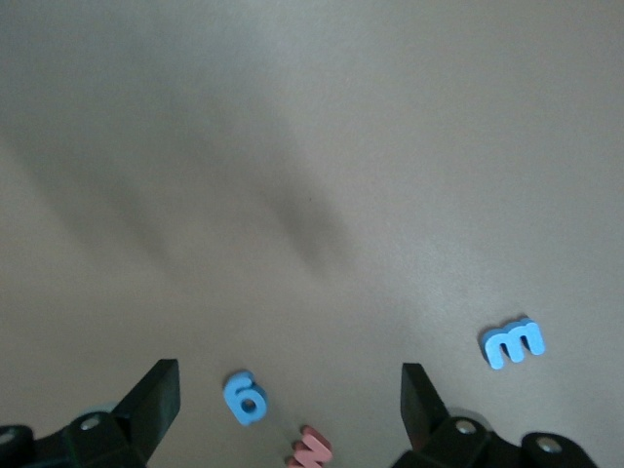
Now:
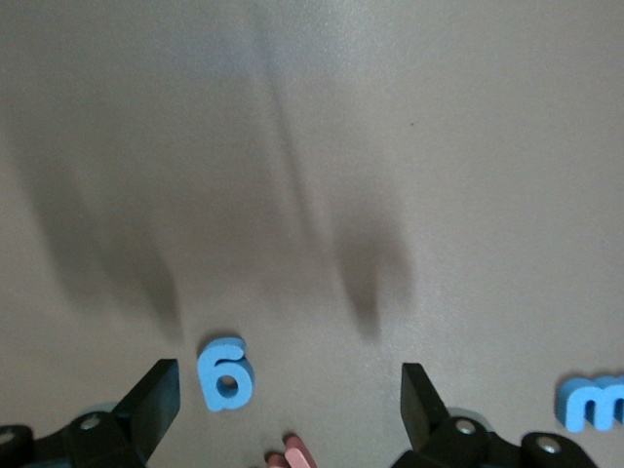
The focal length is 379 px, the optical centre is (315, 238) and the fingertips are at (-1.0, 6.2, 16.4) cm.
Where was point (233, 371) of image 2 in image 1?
[250, 395]
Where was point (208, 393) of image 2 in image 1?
[237, 413]
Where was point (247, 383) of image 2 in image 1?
[261, 401]
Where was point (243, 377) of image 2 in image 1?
[257, 398]
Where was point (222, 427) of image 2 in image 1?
[255, 434]
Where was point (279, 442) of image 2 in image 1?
[298, 434]
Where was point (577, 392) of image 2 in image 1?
[490, 340]
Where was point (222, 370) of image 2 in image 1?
[242, 395]
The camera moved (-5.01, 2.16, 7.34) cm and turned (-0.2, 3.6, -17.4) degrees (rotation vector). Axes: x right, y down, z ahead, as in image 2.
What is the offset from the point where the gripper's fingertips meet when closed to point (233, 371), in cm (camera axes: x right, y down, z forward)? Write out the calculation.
In image 1: (250, 395)
Lens distortion: small
Without the rotation = (250, 395) rotated by (0.2, -3.6, 17.4) degrees = (181, 365)
Parallax in x = 181 − 233 = -52 px
Pixels from centre = 181 − 315 = -134 px
Depth = (focal length × move right − pixels from centre × move ahead) / parallax = (379 × (-5.01) − (-134) × 7.34) / (-52) = (-1898.79 − (-983.56)) / (-52) = -915.23 / (-52) = 17.6 cm
Right of the camera = (x − centre x) × depth / focal length = (233 − 315) × 17.6 / 379 = -3.8 cm
Down from the camera = (y − centre y) × depth / focal length = (371 − 238) × 17.6 / 379 = 6.2 cm
From the fingertips = (right, down, depth) − fingertips = (-3.8, 6.2, 17.6) − (-1.0, 6.2, 16.4) = (-2.8, 0.0, 1.2) cm
Would closing now pinch that exact spot? maybe
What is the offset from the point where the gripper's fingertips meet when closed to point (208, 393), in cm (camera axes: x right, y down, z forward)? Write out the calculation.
In image 1: (237, 413)
Lens distortion: small
Without the rotation = (237, 413) rotated by (0.2, -3.6, 17.4) degrees = (162, 379)
Parallax in x = 162 − 208 = -46 px
Pixels from centre = 162 − 315 = -153 px
Depth = (focal length × move right − pixels from centre × move ahead) / parallax = (379 × (-5.01) − (-153) × 7.34) / (-46) = (-1898.79 − (-1123.02)) / (-46) = -775.77 / (-46) = 16.9 cm
Right of the camera = (x − centre x) × depth / focal length = (208 − 315) × 16.9 / 379 = -4.8 cm
Down from the camera = (y − centre y) × depth / focal length = (393 − 238) × 16.9 / 379 = 6.9 cm
From the fingertips = (right, down, depth) − fingertips = (-4.8, 6.9, 16.9) − (-1.0, 6.2, 16.4) = (-3.8, 0.7, 0.5) cm
Would closing now pinch that exact spot? maybe
